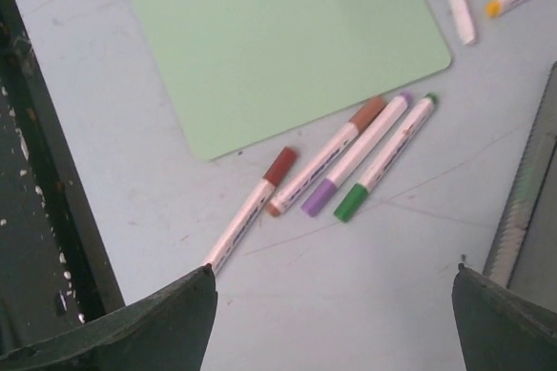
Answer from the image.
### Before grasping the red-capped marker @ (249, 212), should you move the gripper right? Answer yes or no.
No.

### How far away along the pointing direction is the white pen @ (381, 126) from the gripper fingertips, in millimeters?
179 millimeters.

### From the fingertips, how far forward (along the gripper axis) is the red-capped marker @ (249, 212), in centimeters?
12.0 centimeters.

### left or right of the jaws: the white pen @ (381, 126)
Right.

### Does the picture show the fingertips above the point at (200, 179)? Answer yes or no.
No.

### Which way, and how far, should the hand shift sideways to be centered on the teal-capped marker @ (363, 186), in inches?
0.8 inches right.

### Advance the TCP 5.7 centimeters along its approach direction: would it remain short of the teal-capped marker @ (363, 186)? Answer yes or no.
Yes.

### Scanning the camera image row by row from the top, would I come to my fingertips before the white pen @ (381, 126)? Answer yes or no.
No.

